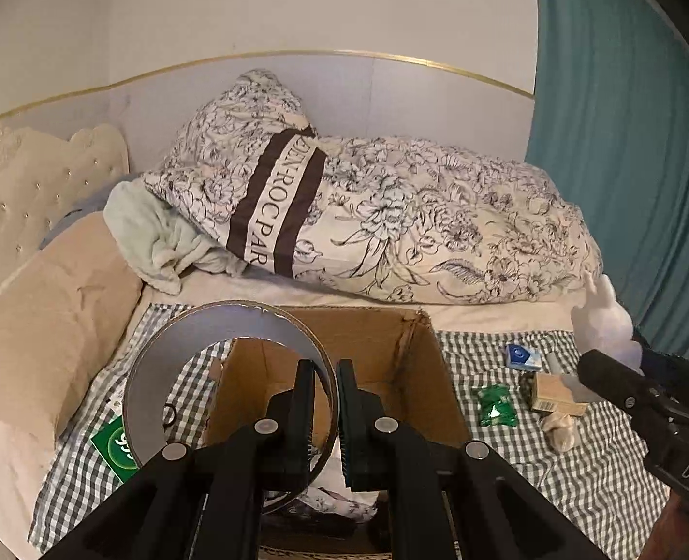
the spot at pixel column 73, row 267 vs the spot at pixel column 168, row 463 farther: The spot at pixel column 73, row 267
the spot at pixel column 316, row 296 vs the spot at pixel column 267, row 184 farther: The spot at pixel column 316, row 296
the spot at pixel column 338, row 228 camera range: 0.54 metres
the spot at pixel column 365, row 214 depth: 0.55 metres
